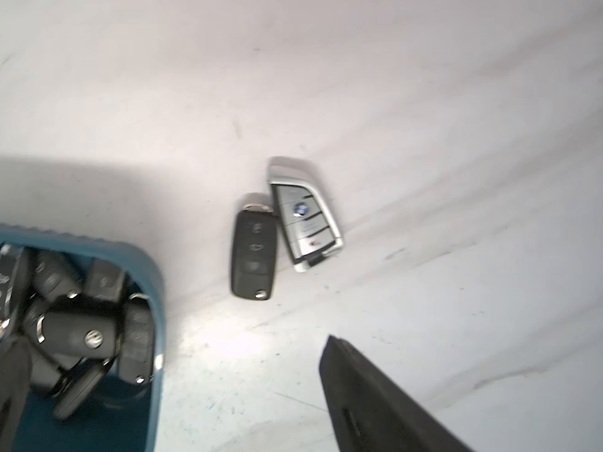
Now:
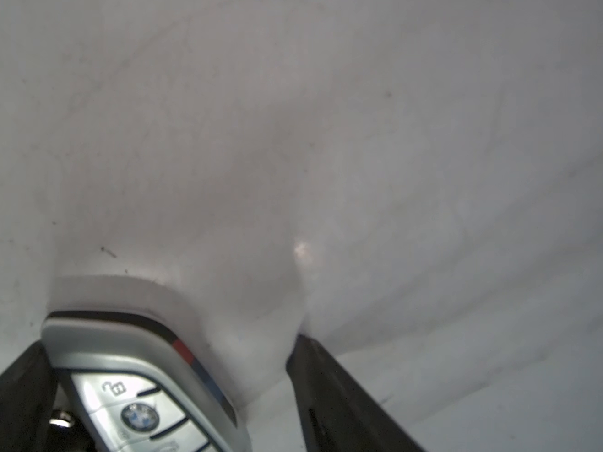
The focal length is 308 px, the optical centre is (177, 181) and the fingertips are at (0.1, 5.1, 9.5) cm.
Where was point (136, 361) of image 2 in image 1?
[304, 183]
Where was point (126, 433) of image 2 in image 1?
[295, 216]
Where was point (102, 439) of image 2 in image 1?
[281, 217]
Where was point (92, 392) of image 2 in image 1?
[284, 195]
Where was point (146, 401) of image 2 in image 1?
[305, 201]
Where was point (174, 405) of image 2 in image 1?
[316, 204]
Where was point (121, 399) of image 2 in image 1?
[295, 199]
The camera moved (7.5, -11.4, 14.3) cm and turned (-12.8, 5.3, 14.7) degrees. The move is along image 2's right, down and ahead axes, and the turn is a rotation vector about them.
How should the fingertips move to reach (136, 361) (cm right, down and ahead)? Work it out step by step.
In image 1: (304, 183)
Lens distortion: small
With the camera's turn undone = (304, 183) rotated by (12.8, -5.3, -14.7) degrees = (263, 86)
Shift in y = 86 - 361 = -275 px
Pixels from centre = 86 - 181 = -95 px
Depth = (focal length * move down - pixels from centre * move ahead) / shift = (308 * (-11.4) - (-95) * 14.3) / (-275) = (-3511.2 - (-1358.5)) / (-275) = -2152.7 / (-275) = 7.8 cm
Right of the camera ~ -1.0 cm
Down from the camera ~ 4.3 cm
From the fingertips = (right, down, depth) - fingertips = (-1.0, 4.3, 7.8) - (0.1, 5.1, 9.5) = (-1.1, -0.8, -1.7) cm
Between the fingers? maybe
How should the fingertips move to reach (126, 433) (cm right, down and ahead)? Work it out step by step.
In image 1: (295, 216)
Lens distortion: small
With the camera's turn undone = (295, 216) rotated by (12.8, -5.3, -14.7) degrees = (261, 121)
Shift in y = 121 - 433 = -312 px
Pixels from centre = 121 - 181 = -60 px
Depth = (focal length * move down - pixels from centre * move ahead) / shift = (308 * (-11.4) - (-60) * 14.3) / (-312) = (-3511.2 - (-858)) / (-312) = -2653.2 / (-312) = 8.5 cm
Right of the camera ~ -1.4 cm
Down from the camera ~ 6.5 cm
From the fingertips = (right, down, depth) - fingertips = (-1.4, 6.5, 8.5) - (0.1, 5.1, 9.5) = (-1.5, 1.4, -1.0) cm
Between the fingers? yes
